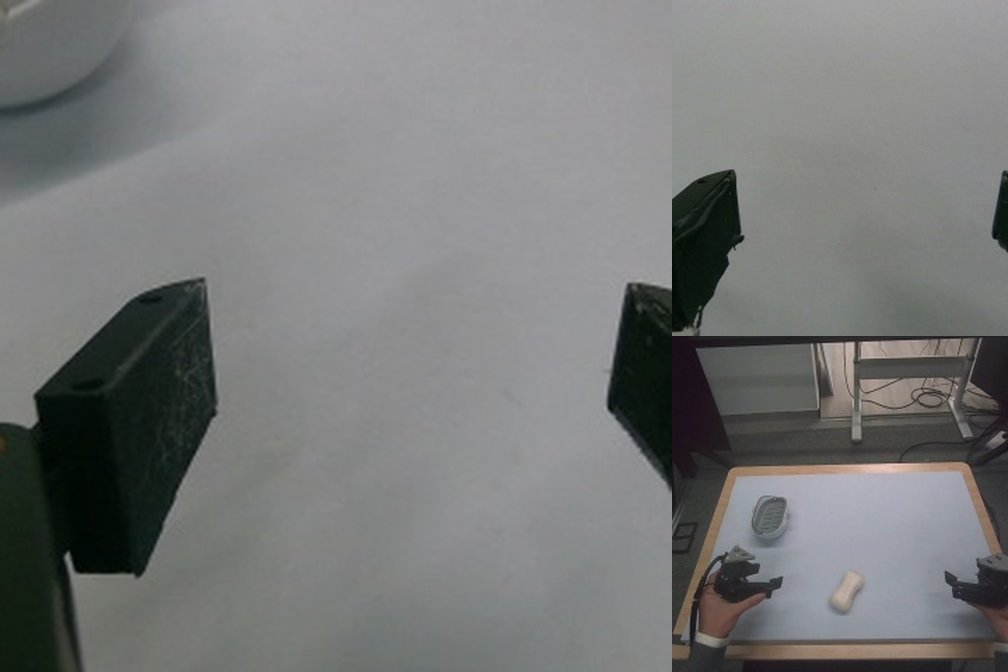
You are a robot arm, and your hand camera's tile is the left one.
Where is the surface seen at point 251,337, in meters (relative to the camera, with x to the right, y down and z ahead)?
(-0.023, 0.000, 0.167)

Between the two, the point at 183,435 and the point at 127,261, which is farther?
the point at 127,261

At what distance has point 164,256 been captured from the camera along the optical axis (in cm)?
17.4

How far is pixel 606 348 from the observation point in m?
0.177

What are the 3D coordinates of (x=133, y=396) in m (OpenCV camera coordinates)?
(-0.026, 0.008, 0.079)

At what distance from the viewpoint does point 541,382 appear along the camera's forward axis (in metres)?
0.170

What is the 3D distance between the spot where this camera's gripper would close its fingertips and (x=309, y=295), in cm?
7.0

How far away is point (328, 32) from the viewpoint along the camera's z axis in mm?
218

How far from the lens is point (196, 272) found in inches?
6.82

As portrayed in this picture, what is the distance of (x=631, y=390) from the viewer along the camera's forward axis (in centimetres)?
9.8

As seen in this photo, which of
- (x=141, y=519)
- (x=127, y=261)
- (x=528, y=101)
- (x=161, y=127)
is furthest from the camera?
(x=528, y=101)

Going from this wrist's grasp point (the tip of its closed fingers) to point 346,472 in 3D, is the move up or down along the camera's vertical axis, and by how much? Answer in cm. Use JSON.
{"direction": "down", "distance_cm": 3.9}

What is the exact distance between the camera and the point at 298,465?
0.154 meters

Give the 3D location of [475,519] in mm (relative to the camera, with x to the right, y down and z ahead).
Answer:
(35, 47, 153)

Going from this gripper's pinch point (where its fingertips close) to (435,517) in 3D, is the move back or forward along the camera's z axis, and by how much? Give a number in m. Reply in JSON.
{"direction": "forward", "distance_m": 0.045}

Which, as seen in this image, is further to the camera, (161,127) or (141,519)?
(161,127)

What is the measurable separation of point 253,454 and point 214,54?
13.7cm

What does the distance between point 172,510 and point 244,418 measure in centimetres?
2.8

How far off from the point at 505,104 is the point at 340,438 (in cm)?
13.6

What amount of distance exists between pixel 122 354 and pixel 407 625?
9.9cm

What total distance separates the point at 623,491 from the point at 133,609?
12.6 cm

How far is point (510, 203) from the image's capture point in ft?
0.641

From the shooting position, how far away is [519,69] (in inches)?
8.70

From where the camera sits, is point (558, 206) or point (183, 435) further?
point (558, 206)

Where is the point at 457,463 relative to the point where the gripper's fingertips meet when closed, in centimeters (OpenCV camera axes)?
(2.0, 3.8, 5.1)

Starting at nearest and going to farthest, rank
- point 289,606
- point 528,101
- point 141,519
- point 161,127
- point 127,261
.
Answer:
point 141,519 < point 289,606 < point 127,261 < point 161,127 < point 528,101

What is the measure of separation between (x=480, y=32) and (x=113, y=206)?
0.490 ft
